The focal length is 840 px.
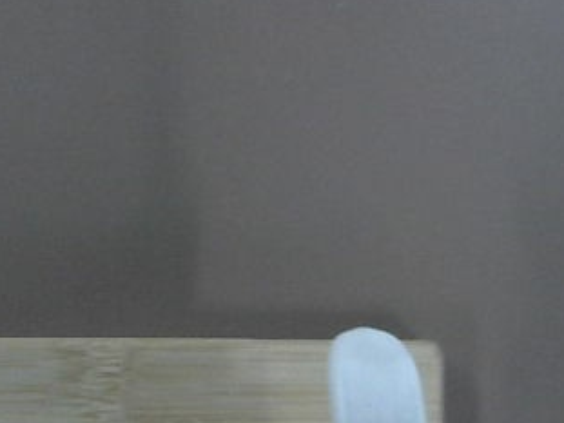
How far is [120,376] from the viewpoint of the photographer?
211mm

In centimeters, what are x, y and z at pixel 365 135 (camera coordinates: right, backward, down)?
(2.4, -24.1, -2.2)

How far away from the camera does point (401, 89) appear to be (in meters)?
0.244

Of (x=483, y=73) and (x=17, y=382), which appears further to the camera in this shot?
(x=483, y=73)

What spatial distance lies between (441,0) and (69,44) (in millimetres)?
110

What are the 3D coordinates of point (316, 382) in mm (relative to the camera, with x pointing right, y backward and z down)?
(9, -214, 43)

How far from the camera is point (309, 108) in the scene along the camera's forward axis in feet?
0.794

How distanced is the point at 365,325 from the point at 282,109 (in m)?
0.065

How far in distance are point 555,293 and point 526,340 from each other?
0.016 m

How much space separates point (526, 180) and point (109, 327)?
0.124 metres

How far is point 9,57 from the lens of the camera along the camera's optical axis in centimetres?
23.9

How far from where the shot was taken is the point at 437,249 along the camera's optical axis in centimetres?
23.7

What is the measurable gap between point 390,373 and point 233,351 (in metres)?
0.065

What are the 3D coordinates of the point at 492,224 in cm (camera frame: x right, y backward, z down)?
(6.0, -23.9, 0.4)

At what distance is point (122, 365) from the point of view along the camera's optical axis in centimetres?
21.1

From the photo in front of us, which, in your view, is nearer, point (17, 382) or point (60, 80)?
point (17, 382)

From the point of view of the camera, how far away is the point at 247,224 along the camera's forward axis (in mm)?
235

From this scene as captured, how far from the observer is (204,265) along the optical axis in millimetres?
233

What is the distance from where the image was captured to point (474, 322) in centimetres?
23.4

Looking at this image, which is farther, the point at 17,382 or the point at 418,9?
the point at 418,9

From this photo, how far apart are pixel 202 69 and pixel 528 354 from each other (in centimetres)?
12.2
